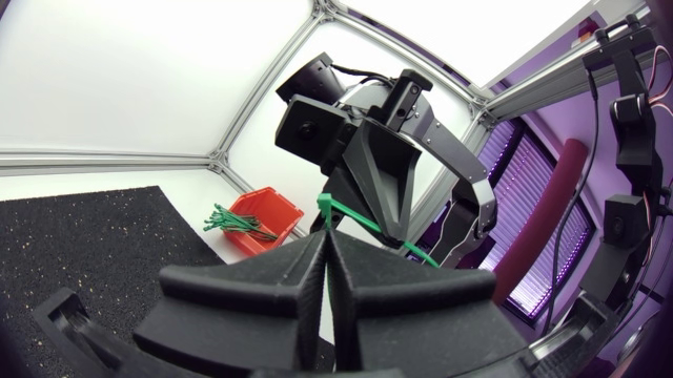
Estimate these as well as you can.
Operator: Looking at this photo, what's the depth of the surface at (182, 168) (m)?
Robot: Looks like 0.697 metres.
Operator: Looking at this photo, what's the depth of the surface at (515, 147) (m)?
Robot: Looks like 2.053 metres.
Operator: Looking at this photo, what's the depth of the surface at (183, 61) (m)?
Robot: Looks like 0.491 metres.
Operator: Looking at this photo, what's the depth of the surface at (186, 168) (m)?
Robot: Looks like 0.718 metres.
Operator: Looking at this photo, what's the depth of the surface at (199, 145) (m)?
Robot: Looks like 0.772 metres.
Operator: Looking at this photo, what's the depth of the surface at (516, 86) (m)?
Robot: Looks like 0.446 metres.
